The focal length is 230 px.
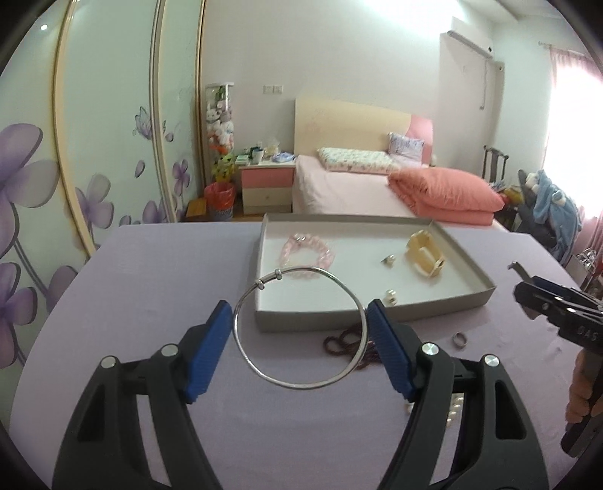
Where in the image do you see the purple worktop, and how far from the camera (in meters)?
(150,271), 0.291 meters

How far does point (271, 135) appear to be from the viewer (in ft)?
6.469

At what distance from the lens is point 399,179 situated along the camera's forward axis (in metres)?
1.425

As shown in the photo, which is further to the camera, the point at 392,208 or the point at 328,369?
the point at 392,208

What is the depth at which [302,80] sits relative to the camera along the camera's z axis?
1.705m

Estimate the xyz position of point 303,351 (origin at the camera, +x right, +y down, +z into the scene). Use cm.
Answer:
(0.2, 10.4, 21.2)

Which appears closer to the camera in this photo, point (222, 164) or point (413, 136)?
point (222, 164)

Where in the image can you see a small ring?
(460,340)

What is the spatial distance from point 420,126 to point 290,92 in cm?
136.1

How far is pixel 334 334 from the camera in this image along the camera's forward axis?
22.9 centimetres

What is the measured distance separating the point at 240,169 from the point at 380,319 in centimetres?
188.0

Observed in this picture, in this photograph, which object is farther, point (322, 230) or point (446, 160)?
point (446, 160)

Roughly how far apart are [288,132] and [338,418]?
218.5cm

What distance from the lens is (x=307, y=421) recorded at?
152 mm

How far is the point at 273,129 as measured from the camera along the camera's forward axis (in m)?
1.939

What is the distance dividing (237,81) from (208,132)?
558 millimetres

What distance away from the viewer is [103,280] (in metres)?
0.261

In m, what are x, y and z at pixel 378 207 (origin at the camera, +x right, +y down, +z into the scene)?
(0.440, -0.219, 1.245)

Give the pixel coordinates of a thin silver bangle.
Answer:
(299, 326)

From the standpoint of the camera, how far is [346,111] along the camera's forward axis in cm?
185.2

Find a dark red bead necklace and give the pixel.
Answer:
(341, 341)
